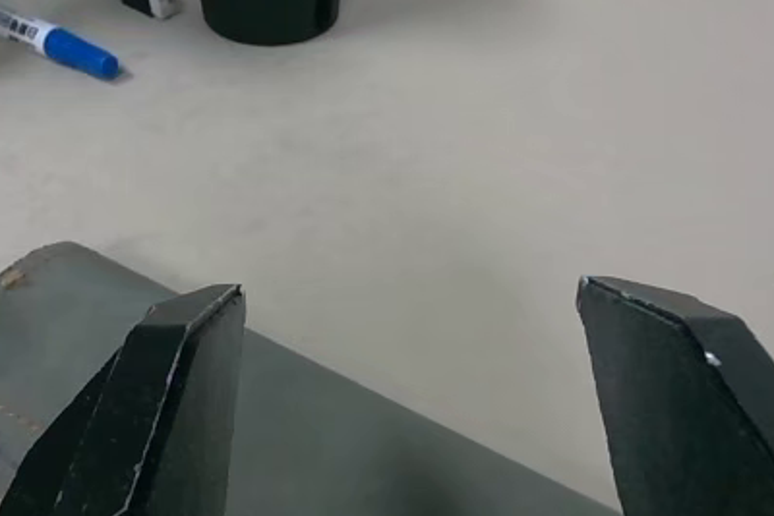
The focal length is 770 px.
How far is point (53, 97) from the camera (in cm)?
27.4
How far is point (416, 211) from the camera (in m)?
0.231
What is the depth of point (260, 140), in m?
0.258
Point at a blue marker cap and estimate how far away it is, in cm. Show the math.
Location: (60, 45)
Edge pixels: (45, 38), (117, 74)
Size in the image = sqrt((117 - 45)^2 + (74 - 38)^2) = 80 px
Real size: about 3.1 cm
Depth = focal length * real size / size in the image = 770 * 3.1 / 80 = 29.8 cm
